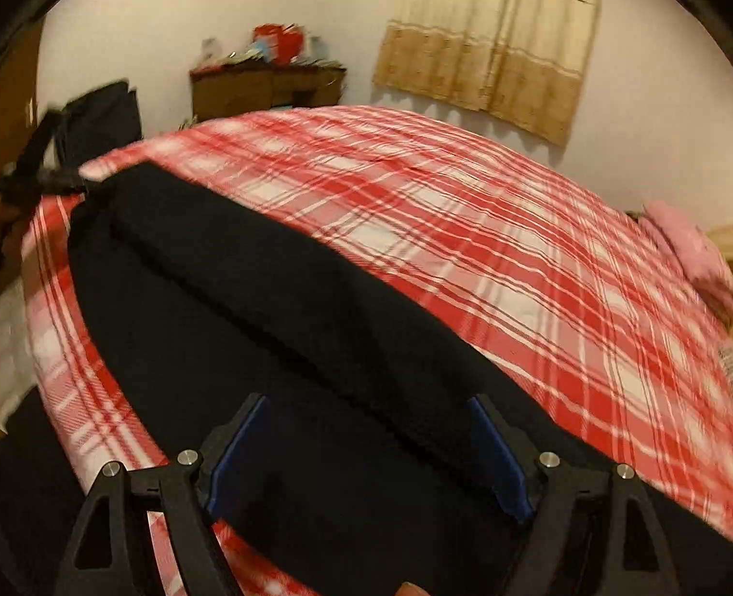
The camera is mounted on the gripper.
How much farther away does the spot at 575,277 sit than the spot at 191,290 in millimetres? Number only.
140
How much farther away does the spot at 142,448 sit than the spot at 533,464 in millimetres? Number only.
58
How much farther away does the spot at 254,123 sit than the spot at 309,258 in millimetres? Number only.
375
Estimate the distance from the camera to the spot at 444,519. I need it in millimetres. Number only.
108
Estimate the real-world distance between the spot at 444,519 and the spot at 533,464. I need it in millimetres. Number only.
76
